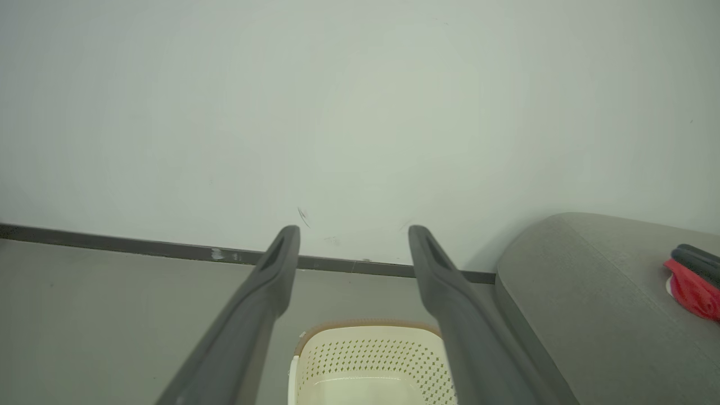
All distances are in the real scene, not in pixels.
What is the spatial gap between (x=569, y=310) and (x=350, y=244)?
46.8cm

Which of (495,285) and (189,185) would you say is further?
(495,285)

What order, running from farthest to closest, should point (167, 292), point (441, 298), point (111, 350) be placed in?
point (167, 292)
point (111, 350)
point (441, 298)

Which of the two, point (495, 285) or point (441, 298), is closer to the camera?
point (441, 298)

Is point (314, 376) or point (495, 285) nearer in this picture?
point (314, 376)

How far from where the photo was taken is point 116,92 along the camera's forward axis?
16.77 inches

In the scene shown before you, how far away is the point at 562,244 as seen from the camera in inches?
22.08

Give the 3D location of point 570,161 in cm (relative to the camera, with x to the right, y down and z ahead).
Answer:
(46.9, -7.0, 59.2)

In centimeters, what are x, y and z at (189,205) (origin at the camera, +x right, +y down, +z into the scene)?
(-35.0, 2.4, 56.7)

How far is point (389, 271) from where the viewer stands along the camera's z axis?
2.402ft

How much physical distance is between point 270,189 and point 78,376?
0.414 m

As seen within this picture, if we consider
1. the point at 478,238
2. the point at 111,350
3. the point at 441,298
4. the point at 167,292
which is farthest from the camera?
the point at 478,238

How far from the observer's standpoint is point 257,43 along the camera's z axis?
407mm

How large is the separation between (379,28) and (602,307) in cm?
59.9

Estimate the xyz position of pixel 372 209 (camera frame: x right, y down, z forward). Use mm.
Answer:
(32, 36, 621)

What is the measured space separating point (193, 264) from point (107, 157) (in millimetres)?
263

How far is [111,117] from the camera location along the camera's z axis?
1.473ft

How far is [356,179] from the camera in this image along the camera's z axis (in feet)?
1.869

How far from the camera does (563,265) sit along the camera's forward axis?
1.784 feet

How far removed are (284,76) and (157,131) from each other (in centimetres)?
24.8

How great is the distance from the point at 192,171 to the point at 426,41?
0.478 m

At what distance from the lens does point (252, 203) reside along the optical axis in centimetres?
58.0

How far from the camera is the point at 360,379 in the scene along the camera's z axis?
0.491m
